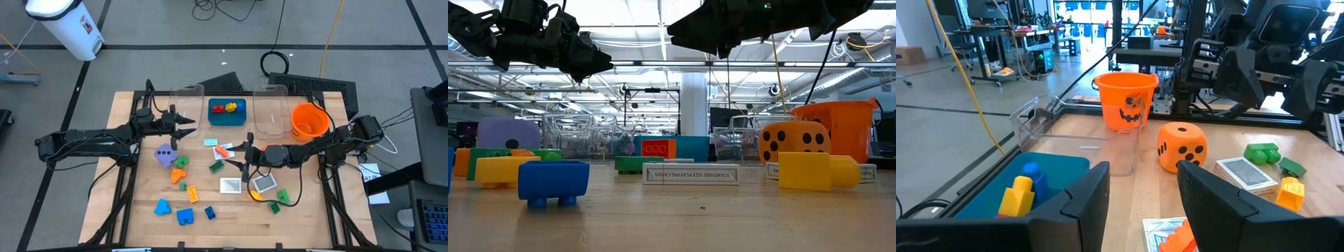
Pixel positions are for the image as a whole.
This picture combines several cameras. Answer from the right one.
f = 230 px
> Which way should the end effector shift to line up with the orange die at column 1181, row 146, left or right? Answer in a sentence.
The side of the gripper that the orange die at column 1181, row 146 is on is the right.
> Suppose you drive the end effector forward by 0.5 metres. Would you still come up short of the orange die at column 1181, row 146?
no
